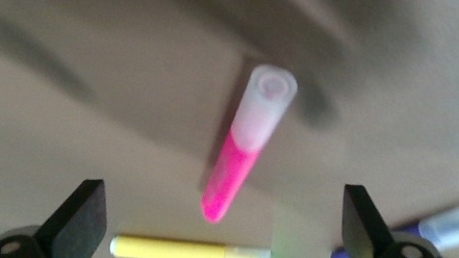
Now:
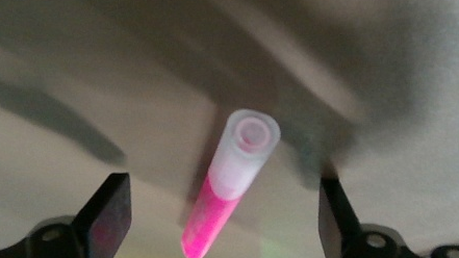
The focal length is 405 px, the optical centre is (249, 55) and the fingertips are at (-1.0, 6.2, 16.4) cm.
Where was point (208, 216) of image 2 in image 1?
[227, 174]
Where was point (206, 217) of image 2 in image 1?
[225, 175]
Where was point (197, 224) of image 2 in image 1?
[217, 179]
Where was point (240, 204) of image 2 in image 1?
[256, 164]
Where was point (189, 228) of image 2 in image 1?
[210, 185]
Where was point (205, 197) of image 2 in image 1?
[227, 151]
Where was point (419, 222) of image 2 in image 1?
[421, 180]
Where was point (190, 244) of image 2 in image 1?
[209, 204]
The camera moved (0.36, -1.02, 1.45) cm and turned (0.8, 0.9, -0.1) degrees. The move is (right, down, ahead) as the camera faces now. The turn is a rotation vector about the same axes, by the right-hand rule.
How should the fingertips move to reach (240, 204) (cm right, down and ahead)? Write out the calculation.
Match in image 1: (256, 164)
Lens distortion: small
Without the rotation = (256, 164) rotated by (-0.8, -0.9, 0.1) degrees = (249, 170)
Parallax in y = 170 − 204 = -34 px
Pixels from centre = 170 − 55 = 115 px
Depth = (focal length × move down − pixels from centre × move ahead) ÷ parallax = (405 × (-1.02) − 115 × 1.45) ÷ (-34) = (-413.1 − 166.75) ÷ (-34) = -579.85 ÷ (-34) = 17.1 cm
Right of the camera = (x − centre x) × depth ÷ focal length = (240 − 249) × 17.1 ÷ 405 = -0.4 cm
Down from the camera = (y − centre y) × depth ÷ focal length = (204 − 55) × 17.1 ÷ 405 = 6.3 cm
Offset = (right, down, depth) − fingertips = (-0.4, 6.3, 17.1) − (-1.0, 6.2, 16.4) = (0.6, 0.1, 0.7) cm
Between the fingers? maybe
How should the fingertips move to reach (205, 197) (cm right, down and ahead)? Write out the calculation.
Match in image 1: (227, 151)
Lens distortion: small
Without the rotation = (227, 151) rotated by (-0.8, -0.9, 0.1) degrees = (220, 157)
Parallax in y = 157 − 197 = -40 px
Pixels from centre = 157 − 55 = 102 px
Depth = (focal length × move down − pixels from centre × move ahead) ÷ parallax = (405 × (-1.02) − 102 × 1.45) ÷ (-40) = (-413.1 − 147.9) ÷ (-40) = -561 ÷ (-40) = 14.0 cm
Right of the camera = (x − centre x) × depth ÷ focal length = (205 − 249) × 14.0 ÷ 405 = -1.5 cm
Down from the camera = (y − centre y) × depth ÷ focal length = (197 − 55) × 14.0 ÷ 405 = 4.9 cm
Offset = (right, down, depth) − fingertips = (-1.5, 4.9, 14.0) − (-1.0, 6.2, 16.4) = (-0.5, -1.3, -2.4) cm
Between the fingers? maybe
